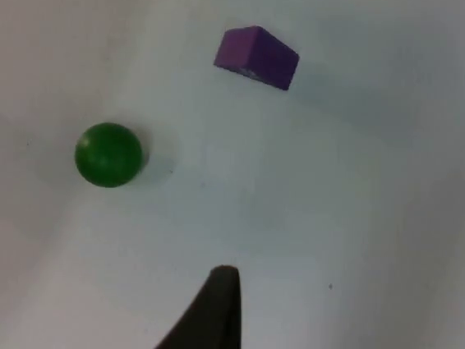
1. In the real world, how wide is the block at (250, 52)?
It measures about 34 mm.
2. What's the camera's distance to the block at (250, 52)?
342 mm.
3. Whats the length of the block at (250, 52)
I'd say 58 mm.
